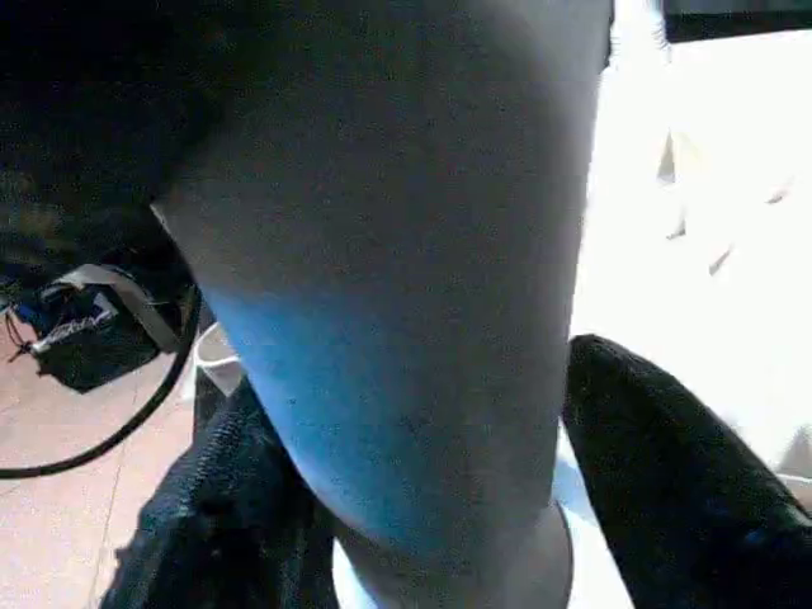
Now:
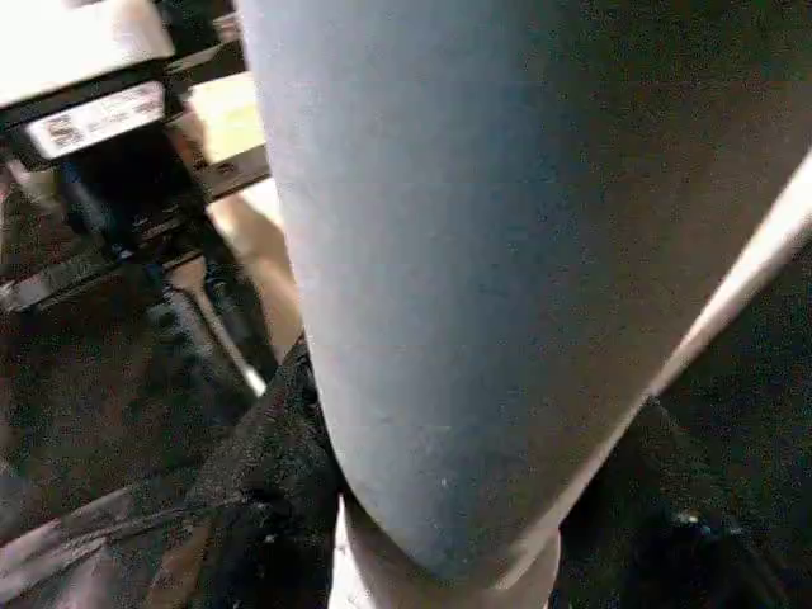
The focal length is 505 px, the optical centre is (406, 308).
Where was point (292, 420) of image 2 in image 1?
on the gripper
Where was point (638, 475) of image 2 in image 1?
on the gripper
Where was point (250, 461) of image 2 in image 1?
on the gripper
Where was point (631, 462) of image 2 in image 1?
on the gripper
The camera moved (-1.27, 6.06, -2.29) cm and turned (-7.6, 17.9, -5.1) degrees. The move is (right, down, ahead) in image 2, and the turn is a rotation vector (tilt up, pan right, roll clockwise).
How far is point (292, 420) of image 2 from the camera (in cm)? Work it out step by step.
Same point in image 1: it moves with the camera, so can't triangulate
Depth by eye ≈ 7.9 cm
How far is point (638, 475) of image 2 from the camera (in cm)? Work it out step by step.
Same point in image 1: it moves with the camera, so can't triangulate
Depth by eye ≈ 7.4 cm
